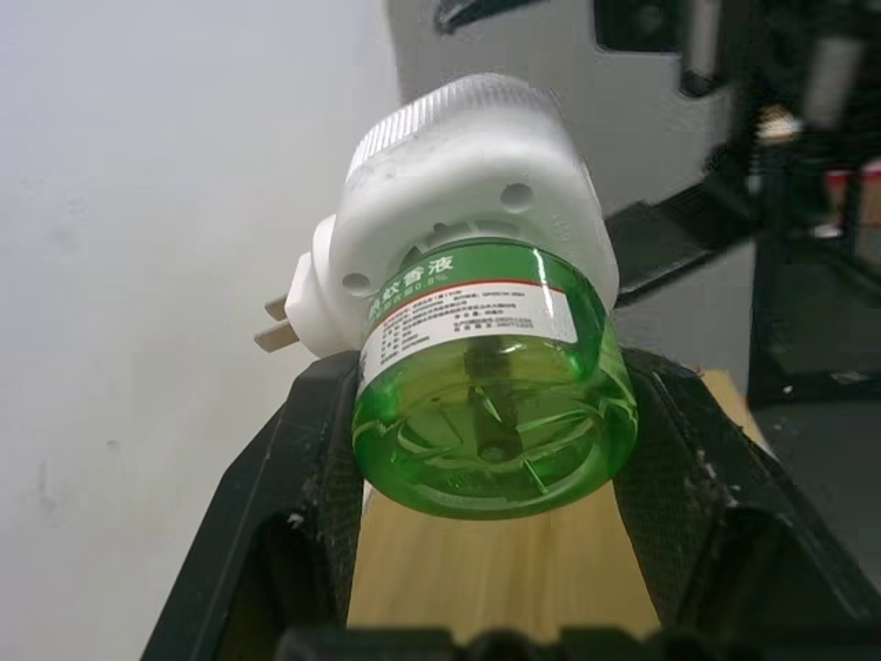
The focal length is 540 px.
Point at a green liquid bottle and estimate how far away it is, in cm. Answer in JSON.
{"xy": [497, 405], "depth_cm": 7.0}
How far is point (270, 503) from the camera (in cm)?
6.1
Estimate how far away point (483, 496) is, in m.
0.083
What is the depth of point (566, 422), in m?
0.074
